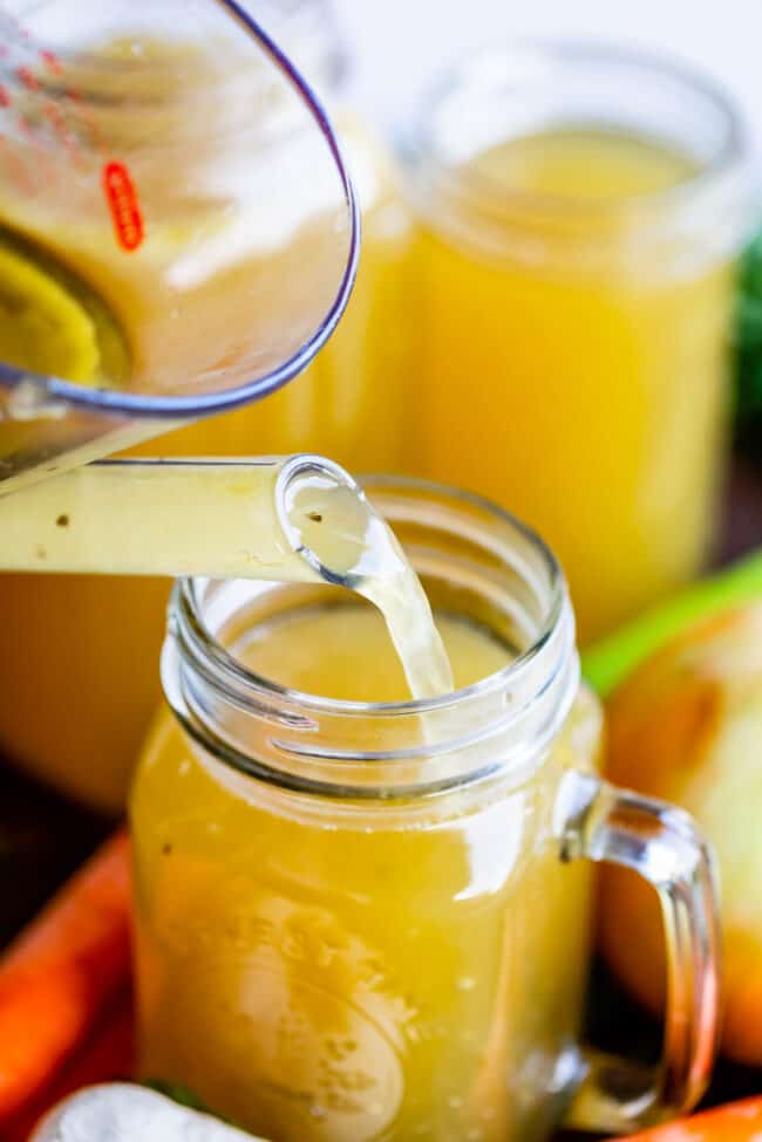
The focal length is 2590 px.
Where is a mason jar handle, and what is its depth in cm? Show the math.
Position in the image: (685, 951)
Edges: (635, 793), (660, 1120)
Size in pixels = sqrt((660 - 635)^2 + (1120 - 793)^2) = 328 px
True size: about 6.2 cm
Depth = focal length * true size / size in pixels = 2590 * 6.2 / 328 = 49.0 cm
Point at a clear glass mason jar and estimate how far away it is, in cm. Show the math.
Position in the image: (578, 305)
Edges: (559, 42), (606, 628)
Size in pixels = sqrt((606 - 559)^2 + (628 - 42)^2) = 588 px
True size: about 14.2 cm
Depth = focal length * true size / size in pixels = 2590 * 14.2 / 588 = 62.5 cm
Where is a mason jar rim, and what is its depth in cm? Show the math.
Position in the image: (399, 706)
Edges: (209, 657), (564, 583)
Size in pixels = sqrt((564 - 209)^2 + (657 - 583)^2) = 363 px
True size: about 6.4 cm
Depth = focal length * true size / size in pixels = 2590 * 6.4 / 363 = 45.7 cm
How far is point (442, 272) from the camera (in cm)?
61.5
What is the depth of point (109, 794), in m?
0.608
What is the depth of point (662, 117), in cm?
63.5
